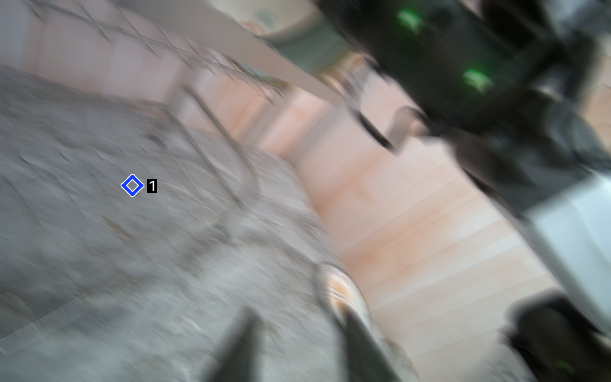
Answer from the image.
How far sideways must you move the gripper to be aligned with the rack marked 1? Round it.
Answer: left by 28 centimetres
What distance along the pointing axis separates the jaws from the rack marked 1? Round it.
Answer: 27 centimetres
